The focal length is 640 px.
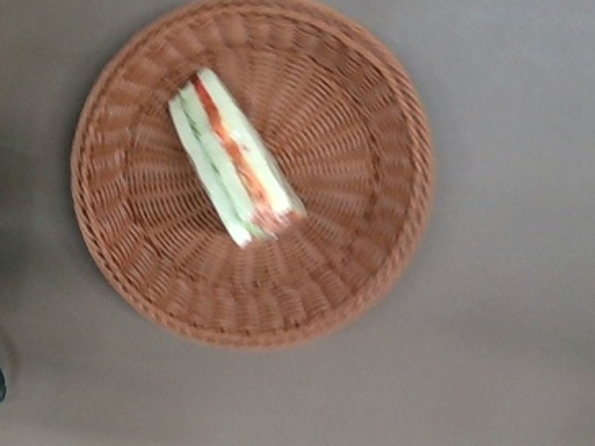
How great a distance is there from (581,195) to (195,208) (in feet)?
1.152

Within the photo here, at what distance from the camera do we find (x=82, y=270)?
581 millimetres

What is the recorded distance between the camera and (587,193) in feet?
2.005

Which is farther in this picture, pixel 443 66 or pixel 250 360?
pixel 250 360

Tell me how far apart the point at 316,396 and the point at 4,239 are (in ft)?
1.119

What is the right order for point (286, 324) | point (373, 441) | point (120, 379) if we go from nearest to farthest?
1. point (286, 324)
2. point (120, 379)
3. point (373, 441)

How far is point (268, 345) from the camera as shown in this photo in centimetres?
55.9

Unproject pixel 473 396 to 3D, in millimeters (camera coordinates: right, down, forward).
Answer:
(175, 175, 654)

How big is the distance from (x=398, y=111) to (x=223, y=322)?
234 mm

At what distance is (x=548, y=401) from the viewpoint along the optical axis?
0.664 meters

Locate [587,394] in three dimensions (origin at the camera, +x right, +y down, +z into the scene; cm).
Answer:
(29.0, 17.4, 66.6)

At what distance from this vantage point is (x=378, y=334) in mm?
627

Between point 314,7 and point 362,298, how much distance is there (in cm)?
24.2

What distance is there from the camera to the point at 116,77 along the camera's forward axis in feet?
1.605

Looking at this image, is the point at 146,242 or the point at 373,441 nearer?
the point at 146,242

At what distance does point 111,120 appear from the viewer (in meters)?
0.514

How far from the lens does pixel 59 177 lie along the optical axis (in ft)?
1.826

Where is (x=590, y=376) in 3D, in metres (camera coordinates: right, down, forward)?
(0.290, 0.154, 0.661)

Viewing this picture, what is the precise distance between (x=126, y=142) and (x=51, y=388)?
0.266 meters

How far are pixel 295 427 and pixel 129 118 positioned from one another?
0.349 meters

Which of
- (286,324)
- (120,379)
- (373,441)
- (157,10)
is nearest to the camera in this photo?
(157,10)

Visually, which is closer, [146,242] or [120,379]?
[146,242]

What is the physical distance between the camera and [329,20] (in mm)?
496
